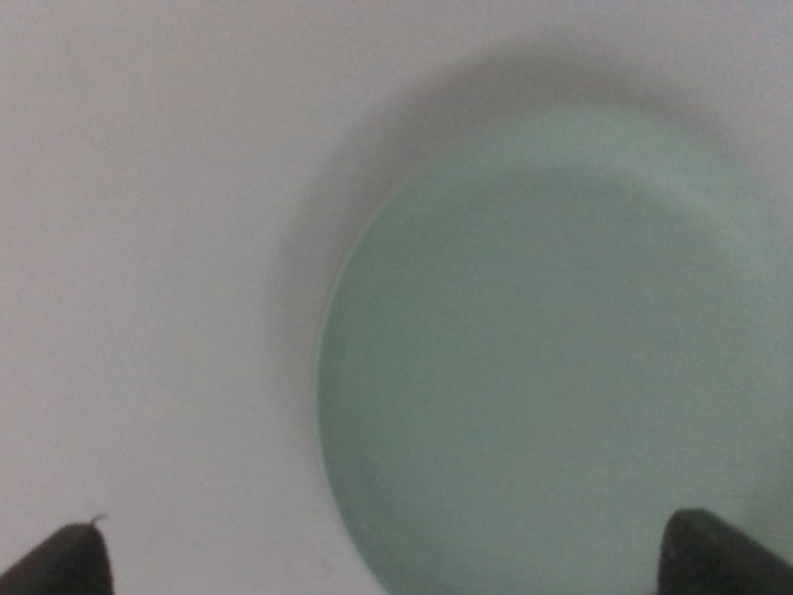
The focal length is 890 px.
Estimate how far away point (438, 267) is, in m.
0.31
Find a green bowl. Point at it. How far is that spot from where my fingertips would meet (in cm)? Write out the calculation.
Where the fingertips would meet: at (383, 589), depth ≈ 11.9 cm
Green bowl: at (572, 396), depth ≈ 31.4 cm
Ahead = object depth - fingertip depth = 31.4 - 11.9 = 19.5 cm
Right of the fingertips ≈ 7.3 cm
Down from the fingertips ≈ -1.7 cm
Straight-line distance = √(ahead² + right² + down²) = √(19.5² + 7.3² + (-1.7)²) = 20.9 cm
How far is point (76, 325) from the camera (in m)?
0.28
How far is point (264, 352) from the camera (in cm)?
29.4
